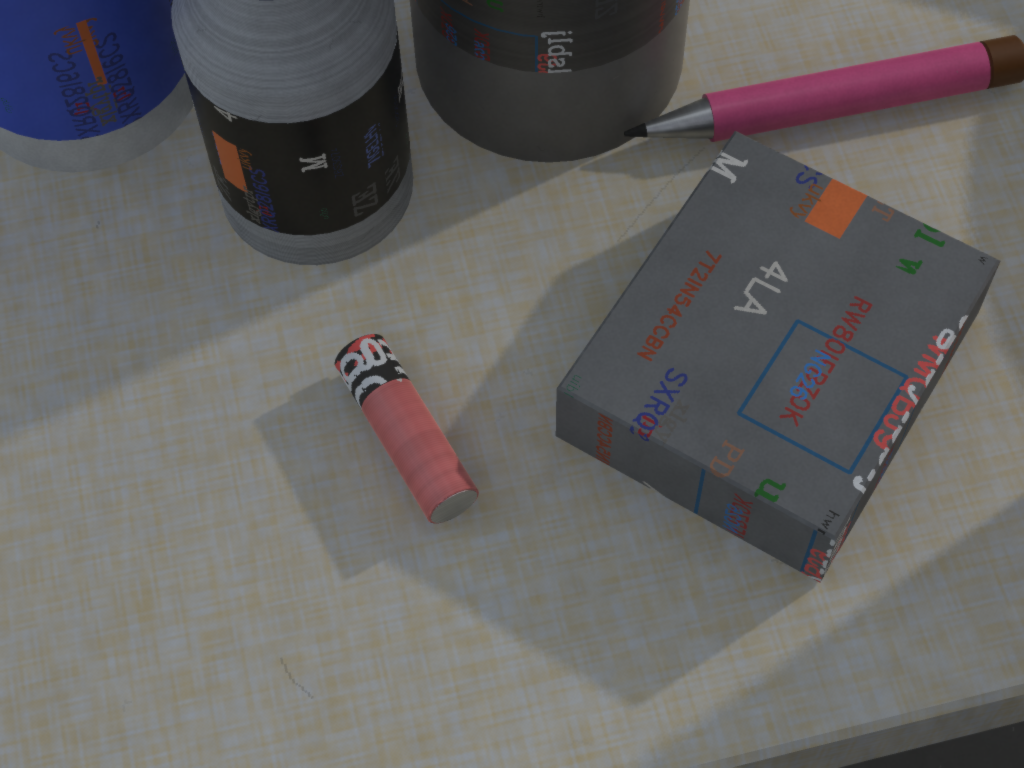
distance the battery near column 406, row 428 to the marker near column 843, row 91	15.4 cm
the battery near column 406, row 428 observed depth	44.7 cm
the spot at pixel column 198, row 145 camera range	50.4 cm
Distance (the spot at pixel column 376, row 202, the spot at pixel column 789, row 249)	10.6 cm
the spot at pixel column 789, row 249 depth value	45.4 cm
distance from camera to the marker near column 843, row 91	49.5 cm
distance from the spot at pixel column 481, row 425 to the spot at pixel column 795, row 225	9.4 cm
